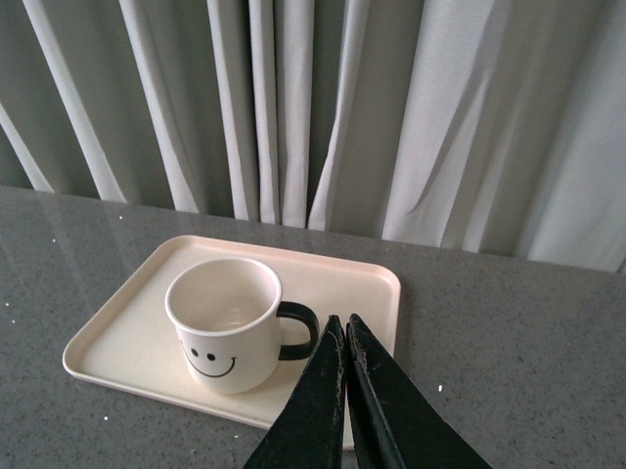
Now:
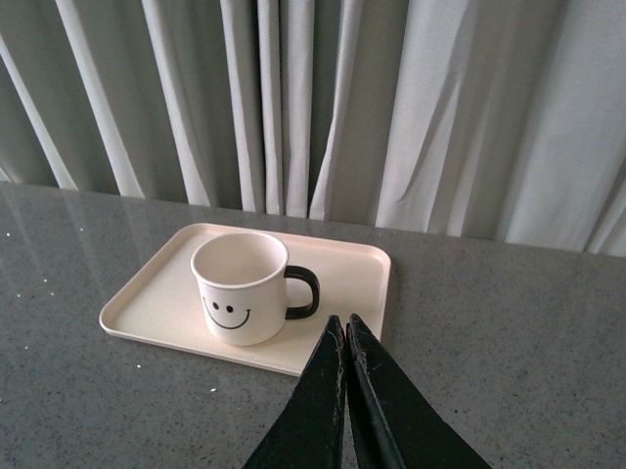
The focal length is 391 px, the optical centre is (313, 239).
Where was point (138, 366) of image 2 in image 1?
[105, 419]
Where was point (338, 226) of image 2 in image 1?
[341, 238]
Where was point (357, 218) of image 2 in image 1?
[361, 229]
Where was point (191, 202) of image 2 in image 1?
[177, 208]
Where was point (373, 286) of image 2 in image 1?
[380, 314]
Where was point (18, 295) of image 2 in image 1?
out of view
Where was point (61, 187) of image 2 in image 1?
[35, 189]
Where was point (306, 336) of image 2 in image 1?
hidden
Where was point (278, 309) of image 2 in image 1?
[270, 350]
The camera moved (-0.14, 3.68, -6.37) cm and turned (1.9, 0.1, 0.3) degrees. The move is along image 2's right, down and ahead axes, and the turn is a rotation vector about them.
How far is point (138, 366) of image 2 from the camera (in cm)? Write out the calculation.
Match in image 1: (105, 419)
Lens distortion: small
Without the rotation = (105, 419) rotated by (-1.9, -0.1, -0.3) degrees = (102, 436)
Parallax in y = 436 - 366 = 70 px
Pixels from centre = 436 - 239 = 197 px
Depth = (focal length · move down - pixels from centre · move ahead) / parallax = (391 · 3.68 - 197 · (-6.37)) / 70 = (1438.88 - (-1254.89)) / 70 = 2693.77 / 70 = 38.5 cm
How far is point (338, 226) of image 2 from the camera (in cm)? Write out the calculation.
Match in image 1: (341, 238)
Lens distortion: small
Without the rotation = (341, 238) rotated by (-1.9, -0.1, -0.3) degrees = (340, 251)
Parallax in y = 251 - 226 = 25 px
Pixels from centre = 251 - 239 = 12 px
Depth = (focal length · move down - pixels from centre · move ahead) / parallax = (391 · 3.68 - 12 · (-6.37)) / 25 = (1438.88 - (-76.44)) / 25 = 1515.32 / 25 = 60.6 cm
